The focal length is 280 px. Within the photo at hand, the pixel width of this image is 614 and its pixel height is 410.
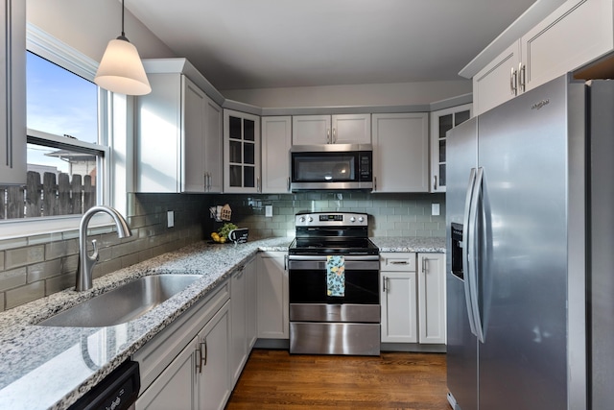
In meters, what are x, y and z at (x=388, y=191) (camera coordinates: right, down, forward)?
(0.77, -0.13, 2.70)

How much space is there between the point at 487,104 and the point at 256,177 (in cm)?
193

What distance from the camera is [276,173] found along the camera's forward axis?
9.12 ft

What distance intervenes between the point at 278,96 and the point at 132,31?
56.6 inches

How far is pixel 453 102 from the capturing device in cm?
246

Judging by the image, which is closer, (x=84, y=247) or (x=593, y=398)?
(x=593, y=398)

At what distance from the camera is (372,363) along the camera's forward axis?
2.26 m

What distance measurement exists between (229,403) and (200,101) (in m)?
2.08

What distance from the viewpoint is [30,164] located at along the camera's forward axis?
1.25 meters

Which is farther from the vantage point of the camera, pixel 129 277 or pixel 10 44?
pixel 129 277

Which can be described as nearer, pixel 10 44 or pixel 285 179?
pixel 10 44

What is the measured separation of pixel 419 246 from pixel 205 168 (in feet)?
6.08

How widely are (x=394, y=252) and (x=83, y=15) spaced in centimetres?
249

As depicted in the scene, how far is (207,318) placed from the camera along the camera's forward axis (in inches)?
54.9

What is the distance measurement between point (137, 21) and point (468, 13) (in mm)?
2172

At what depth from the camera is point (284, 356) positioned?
2363mm

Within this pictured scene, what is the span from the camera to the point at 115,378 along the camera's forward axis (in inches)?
29.7

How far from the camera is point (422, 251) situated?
7.62 feet

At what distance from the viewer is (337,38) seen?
2105mm

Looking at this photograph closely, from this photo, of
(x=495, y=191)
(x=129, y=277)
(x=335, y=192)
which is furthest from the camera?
(x=335, y=192)

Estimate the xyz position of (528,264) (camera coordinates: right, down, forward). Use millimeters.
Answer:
(803, 216, 1033)

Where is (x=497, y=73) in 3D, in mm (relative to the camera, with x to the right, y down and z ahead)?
(1095, -756, 1637)

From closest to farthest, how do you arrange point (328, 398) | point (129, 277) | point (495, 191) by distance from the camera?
point (495, 191) < point (129, 277) < point (328, 398)
